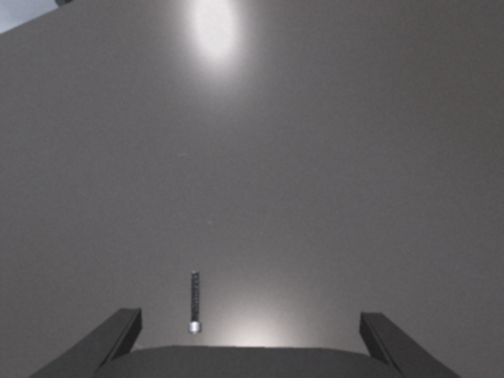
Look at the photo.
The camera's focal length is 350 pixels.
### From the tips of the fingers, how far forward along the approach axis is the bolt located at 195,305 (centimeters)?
Along the gripper's pointing direction, the bolt located at 195,305 lies ahead of the fingertips by 3.5 cm.

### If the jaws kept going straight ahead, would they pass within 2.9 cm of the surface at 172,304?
no

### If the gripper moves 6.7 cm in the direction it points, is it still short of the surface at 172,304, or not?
no

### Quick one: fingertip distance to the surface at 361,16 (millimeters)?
The straight-line distance between the gripper tips and the surface at 361,16 is 234 mm.

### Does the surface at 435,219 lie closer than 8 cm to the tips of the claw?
no

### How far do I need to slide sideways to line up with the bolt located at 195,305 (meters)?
Seen from the wrist camera, the bolt located at 195,305 is offset from the fingertips by 0.026 m left.

